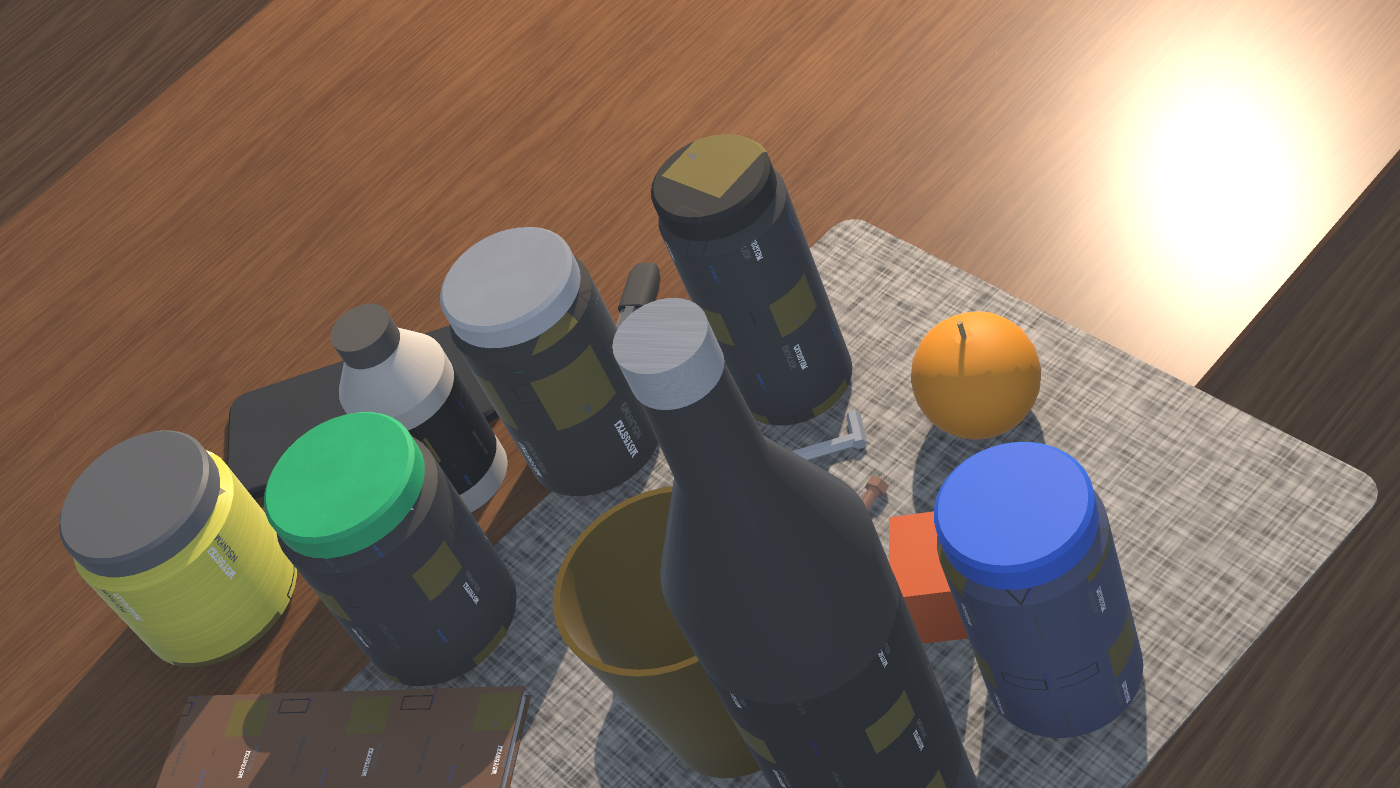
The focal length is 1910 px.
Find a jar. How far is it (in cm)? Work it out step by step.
Position in the image: (390, 548)
Edge pixels: (303, 435), (482, 659)
Size in the image = √((482 - 303)² + (659 - 435)²) = 287 px
Real size ≈ 13.4 cm
Depth = focal length × real size / size in the image = 1910 × 13.4 / 287 = 89.2 cm
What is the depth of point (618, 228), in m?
1.07
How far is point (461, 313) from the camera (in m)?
0.86
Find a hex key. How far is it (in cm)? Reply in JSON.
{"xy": [839, 442], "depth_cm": 91.1}
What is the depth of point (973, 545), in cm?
70.4
